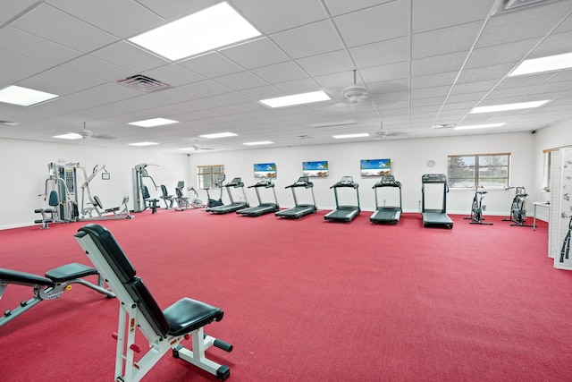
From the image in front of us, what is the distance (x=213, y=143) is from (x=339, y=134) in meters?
4.57

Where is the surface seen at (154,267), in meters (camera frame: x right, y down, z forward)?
(-2.09, 1.21, 4.21)

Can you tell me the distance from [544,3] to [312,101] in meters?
3.09

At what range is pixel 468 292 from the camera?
311cm

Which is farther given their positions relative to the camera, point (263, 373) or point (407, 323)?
point (407, 323)

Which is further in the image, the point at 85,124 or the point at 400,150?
the point at 400,150

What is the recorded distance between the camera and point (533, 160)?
8039 mm

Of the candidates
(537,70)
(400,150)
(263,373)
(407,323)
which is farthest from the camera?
(400,150)

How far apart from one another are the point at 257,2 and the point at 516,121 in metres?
7.35

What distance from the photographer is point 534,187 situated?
7977mm

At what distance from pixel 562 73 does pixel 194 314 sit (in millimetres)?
5120

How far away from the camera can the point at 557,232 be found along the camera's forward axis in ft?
12.8

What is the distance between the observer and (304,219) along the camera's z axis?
27.8 ft

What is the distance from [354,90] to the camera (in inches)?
136

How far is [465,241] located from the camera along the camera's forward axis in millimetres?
5340

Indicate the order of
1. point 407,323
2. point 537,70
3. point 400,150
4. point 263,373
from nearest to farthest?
point 263,373 → point 407,323 → point 537,70 → point 400,150

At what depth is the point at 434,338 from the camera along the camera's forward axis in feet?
7.42

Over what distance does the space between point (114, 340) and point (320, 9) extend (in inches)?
128

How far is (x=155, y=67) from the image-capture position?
10.1 feet

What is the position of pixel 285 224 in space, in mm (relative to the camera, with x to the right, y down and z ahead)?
(-13, 970, 7582)

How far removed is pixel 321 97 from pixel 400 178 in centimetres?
633

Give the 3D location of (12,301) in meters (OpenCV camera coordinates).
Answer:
(-3.22, 1.30, 3.13)

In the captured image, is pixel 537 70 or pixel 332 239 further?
pixel 332 239
